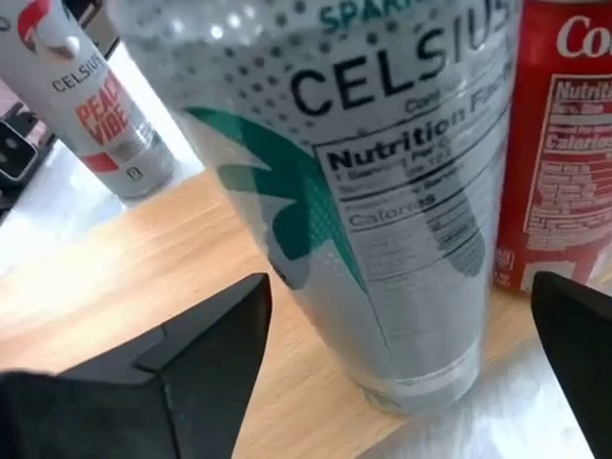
For alignment with the can at (23, 33), would you move the gripper left or right?
left
in gripper frame, up/down to the can at (23, 33) (cm)? Positive means down.
-7.6
In gripper-forward terms, how far away is the can at (23, 33) from the tips (cm)?
15.7
